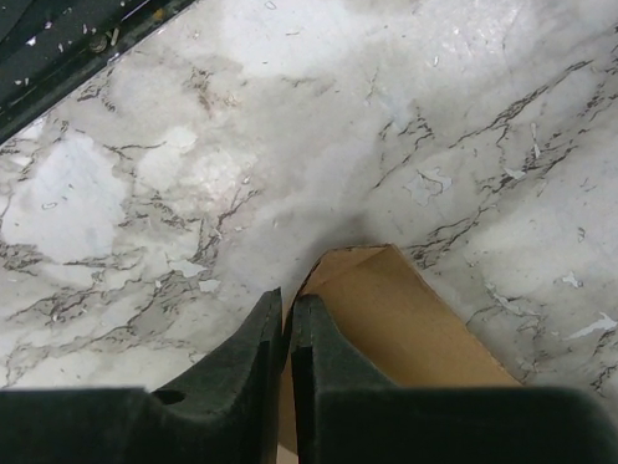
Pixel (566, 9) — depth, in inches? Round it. 6 inches
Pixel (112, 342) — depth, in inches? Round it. 8 inches
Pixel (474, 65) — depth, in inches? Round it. 6 inches
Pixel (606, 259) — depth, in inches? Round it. 7 inches
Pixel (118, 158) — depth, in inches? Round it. 7 inches
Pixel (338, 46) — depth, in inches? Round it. 6 inches
